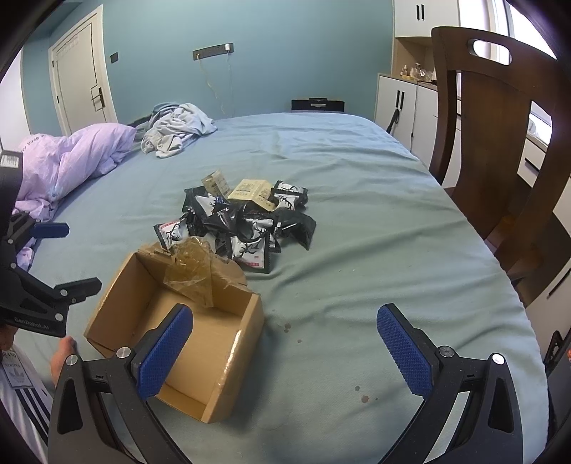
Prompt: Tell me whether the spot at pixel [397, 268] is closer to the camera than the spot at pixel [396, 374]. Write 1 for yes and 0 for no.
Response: 0

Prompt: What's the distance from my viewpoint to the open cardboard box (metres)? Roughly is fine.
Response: The open cardboard box is at a depth of 0.23 m.

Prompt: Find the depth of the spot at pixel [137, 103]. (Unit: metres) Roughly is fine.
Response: The distance between the lens and the spot at pixel [137, 103] is 1.47 m.

